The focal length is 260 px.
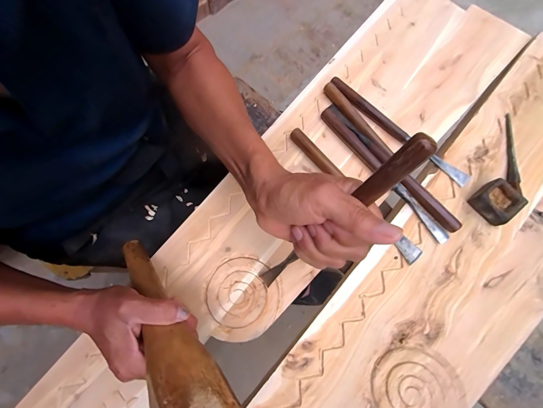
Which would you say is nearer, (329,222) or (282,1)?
(329,222)

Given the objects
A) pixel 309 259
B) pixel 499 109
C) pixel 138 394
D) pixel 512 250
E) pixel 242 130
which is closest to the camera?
pixel 309 259

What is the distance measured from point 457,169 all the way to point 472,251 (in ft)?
0.392

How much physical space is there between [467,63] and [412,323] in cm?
45.2

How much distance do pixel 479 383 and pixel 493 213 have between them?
21.3 cm

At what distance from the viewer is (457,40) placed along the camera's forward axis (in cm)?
48.3

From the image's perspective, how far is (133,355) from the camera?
263 mm

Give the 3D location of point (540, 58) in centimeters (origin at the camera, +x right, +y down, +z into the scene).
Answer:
(46.1, -24.8, 45.0)

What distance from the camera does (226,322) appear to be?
344 millimetres

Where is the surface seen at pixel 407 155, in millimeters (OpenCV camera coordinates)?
(92, -33, 177)

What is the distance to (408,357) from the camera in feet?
1.065

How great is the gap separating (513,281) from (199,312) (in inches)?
16.38

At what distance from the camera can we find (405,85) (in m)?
0.445

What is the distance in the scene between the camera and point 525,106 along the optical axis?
1.393 ft

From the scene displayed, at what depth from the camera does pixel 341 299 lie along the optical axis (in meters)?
0.350

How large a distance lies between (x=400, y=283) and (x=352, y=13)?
1.371m

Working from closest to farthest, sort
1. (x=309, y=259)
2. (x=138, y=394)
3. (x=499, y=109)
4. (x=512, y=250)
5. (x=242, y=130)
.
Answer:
(x=309, y=259), (x=242, y=130), (x=138, y=394), (x=512, y=250), (x=499, y=109)

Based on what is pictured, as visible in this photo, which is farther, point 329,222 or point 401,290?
point 401,290

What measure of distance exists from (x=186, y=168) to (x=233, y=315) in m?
0.286

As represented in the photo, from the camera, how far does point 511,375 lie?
0.375 metres

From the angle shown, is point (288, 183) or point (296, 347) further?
point (296, 347)

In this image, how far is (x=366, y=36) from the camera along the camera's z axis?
481 mm

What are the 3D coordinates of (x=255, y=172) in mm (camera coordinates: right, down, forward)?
(-16, -32, 260)
